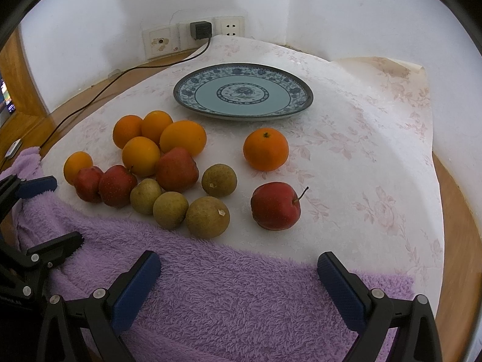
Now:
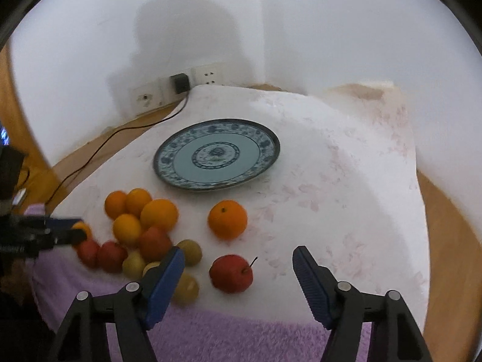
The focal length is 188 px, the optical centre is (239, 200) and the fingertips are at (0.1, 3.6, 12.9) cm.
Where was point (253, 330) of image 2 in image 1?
[301, 274]
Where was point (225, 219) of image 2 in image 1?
[267, 146]
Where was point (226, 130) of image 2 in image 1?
[252, 74]
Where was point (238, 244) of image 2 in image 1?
[275, 178]
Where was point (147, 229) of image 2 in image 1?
[168, 151]
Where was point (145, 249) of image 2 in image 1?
[163, 173]
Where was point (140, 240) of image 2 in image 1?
[158, 163]
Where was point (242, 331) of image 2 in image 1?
[289, 277]
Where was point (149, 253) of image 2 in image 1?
[168, 177]
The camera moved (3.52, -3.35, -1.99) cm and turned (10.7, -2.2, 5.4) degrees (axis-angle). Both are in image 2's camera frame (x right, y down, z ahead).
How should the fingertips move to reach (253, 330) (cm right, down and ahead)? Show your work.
In image 1: (301, 274)
Lens distortion: large, but it has little effect on this depth
With the camera's turn undone = (301, 274) rotated by (-10.7, 2.2, -5.4) degrees = (325, 312)
Disparity in x = 325 - 253 = 72 px
Pixels from centre = 325 - 239 = 86 px
Depth = (focal length × move right - pixels from centre × move ahead) / disparity = (188 × 3.52 - 86 × (-1.99)) / 72 = (661.76 - (-171.14)) / 72 = 832.9 / 72 = 11.6 cm
Right of the camera ≈ 1.0 cm
Down from the camera ≈ 9.7 cm
From the fingertips = (right, down, depth) - fingertips = (1.0, 9.7, 11.6) - (0.1, 3.6, 12.9) = (0.9, 6.1, -1.3) cm
Would closing now pinch that exact spot? no
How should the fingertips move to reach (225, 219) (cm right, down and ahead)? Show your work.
In image 1: (267, 146)
Lens distortion: small
With the camera's turn undone = (267, 146) rotated by (-10.7, 2.2, -5.4) degrees = (270, 180)
Disparity in x = 270 - 225 = 45 px
Pixels from centre = 270 - 239 = 31 px
Depth = (focal length × move right - pixels from centre × move ahead) / disparity = (188 × 3.52 - 31 × (-1.99)) / 45 = (661.76 - (-61.69)) / 45 = 723.45 / 45 = 16.1 cm
Right of the camera = (x - centre x) × depth / focal length = (225 - 239) × 16.1 / 188 = -1.2 cm
Down from the camera = (y - centre y) × depth / focal length = (219 - 200) × 16.1 / 188 = 1.6 cm
From the fingertips = (right, down, depth) - fingertips = (-1.2, 1.6, 16.1) - (0.1, 3.6, 12.9) = (-1.3, -2.0, 3.2) cm
Would closing now pinch that exact spot? no
